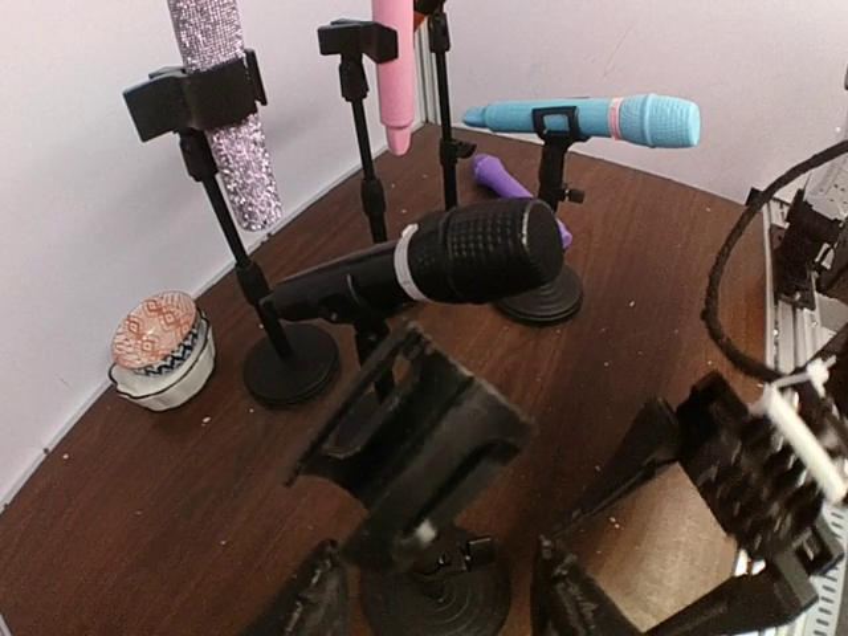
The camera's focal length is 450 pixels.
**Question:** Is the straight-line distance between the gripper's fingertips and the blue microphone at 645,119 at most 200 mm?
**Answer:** Nope.

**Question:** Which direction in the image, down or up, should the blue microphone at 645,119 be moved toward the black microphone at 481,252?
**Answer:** down

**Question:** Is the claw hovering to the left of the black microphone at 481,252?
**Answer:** Yep.

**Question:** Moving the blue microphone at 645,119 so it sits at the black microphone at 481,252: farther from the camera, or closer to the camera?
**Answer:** closer

